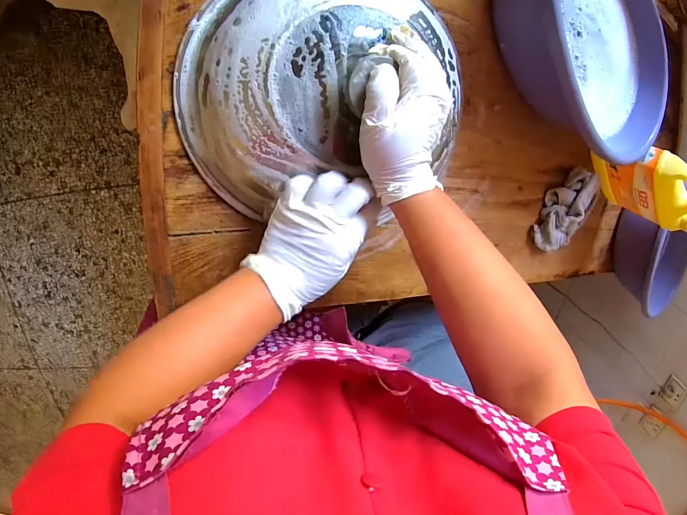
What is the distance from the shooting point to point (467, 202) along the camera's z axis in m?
0.48

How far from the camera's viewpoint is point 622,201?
21.46 inches

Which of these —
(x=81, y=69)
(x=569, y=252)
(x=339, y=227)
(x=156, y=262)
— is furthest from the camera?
(x=81, y=69)

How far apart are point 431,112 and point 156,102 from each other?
258 mm

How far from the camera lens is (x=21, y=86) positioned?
673 millimetres

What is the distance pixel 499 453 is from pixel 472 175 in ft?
1.33

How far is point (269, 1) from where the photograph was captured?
0.26m

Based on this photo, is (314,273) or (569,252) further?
(569,252)

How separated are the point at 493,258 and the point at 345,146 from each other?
6.41 inches

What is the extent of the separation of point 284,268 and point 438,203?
14.2 cm

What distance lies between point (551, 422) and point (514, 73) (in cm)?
43.2

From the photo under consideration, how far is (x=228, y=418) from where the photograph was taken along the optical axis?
141 mm

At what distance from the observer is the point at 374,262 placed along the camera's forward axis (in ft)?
1.54

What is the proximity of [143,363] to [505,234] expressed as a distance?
524mm

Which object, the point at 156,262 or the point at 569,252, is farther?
the point at 569,252

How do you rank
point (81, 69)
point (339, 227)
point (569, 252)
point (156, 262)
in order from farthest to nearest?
1. point (81, 69)
2. point (569, 252)
3. point (156, 262)
4. point (339, 227)

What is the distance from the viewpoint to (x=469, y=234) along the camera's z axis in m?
0.28

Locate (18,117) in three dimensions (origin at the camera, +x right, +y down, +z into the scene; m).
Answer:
(-0.939, -0.452, 0.702)

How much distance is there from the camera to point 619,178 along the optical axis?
49.9 cm

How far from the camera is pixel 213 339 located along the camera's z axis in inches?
10.62

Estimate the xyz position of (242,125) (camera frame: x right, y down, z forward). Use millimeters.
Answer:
(-84, -115, 292)

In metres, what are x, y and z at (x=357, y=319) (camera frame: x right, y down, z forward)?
(0.032, 0.135, 0.799)

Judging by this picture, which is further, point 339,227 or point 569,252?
point 569,252
